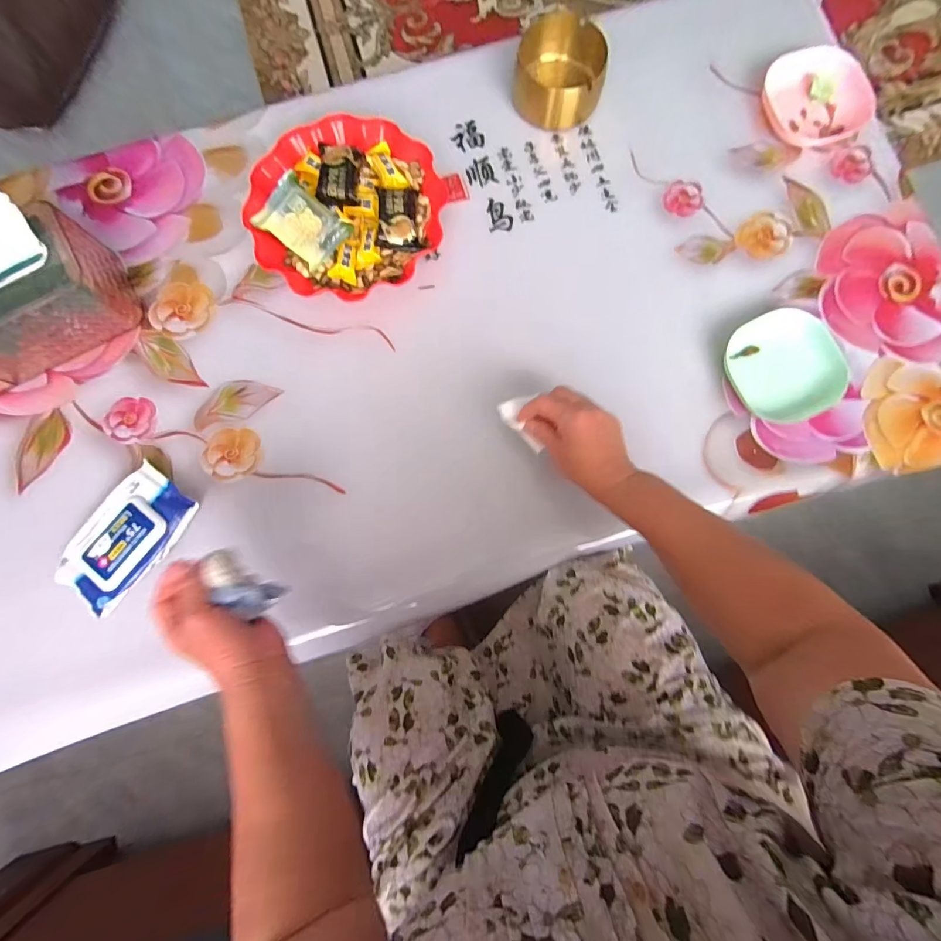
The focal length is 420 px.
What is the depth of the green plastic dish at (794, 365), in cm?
50.0
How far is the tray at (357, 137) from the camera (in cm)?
52.0
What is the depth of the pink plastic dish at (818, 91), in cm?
55.3
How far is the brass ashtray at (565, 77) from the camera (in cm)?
53.4
